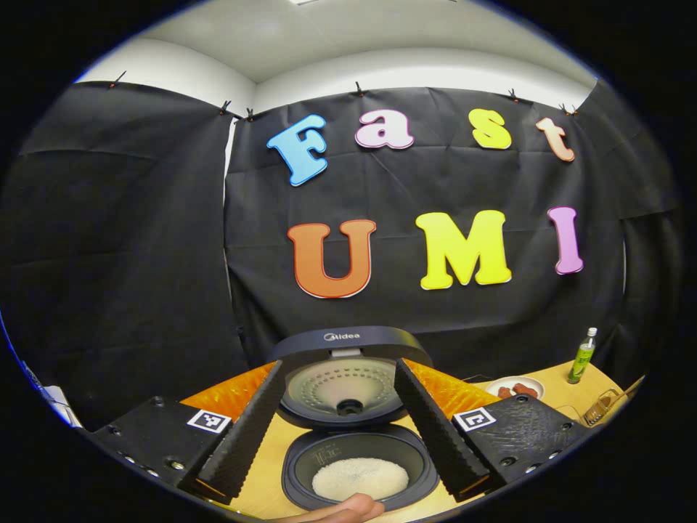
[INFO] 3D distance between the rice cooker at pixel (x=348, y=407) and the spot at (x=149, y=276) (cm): 72
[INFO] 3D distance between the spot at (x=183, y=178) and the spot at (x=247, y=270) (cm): 49
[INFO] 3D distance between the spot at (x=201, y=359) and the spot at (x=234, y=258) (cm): 48
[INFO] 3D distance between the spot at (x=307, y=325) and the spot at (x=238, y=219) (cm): 56
